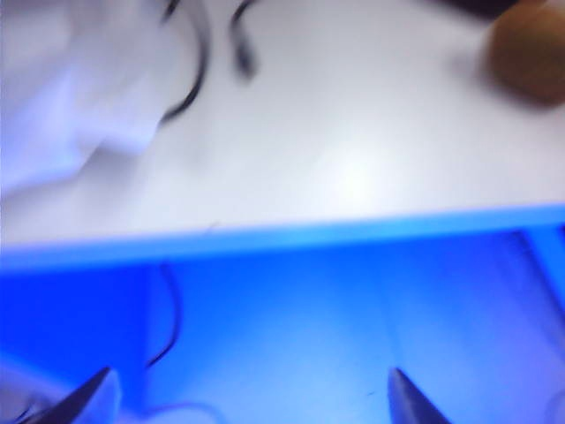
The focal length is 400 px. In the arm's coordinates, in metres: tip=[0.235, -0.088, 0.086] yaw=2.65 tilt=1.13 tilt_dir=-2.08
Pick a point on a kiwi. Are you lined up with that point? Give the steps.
Kiwi: pixel (528, 49)
Going straight down, the gripper lands at: (251, 422)
Error right in the picture: about 0.152 m
Error up in the picture: about 0.203 m
Picture right, in the arm's axes = (cos(yaw), sin(yaw)) = (cos(2.65), sin(2.65)) = (-0.882, 0.472)
Picture up, in the arm's axes = (-sin(yaw), cos(yaw)) = (-0.472, -0.882)
Move = error right * picture right + error up * picture up = 0.152 * (-0.882, 0.472) + 0.203 * (-0.472, -0.882) = (-0.230, -0.107) m
Target = tip + move = (0.235, -0.088) + (-0.230, -0.107) = (0.005, -0.195) m
Length of the move = sqrt((-0.230)^2 + (-0.107)^2) = 0.254 m
Lined up (within 0.02 m)? 0.254 >= 0.02, so no
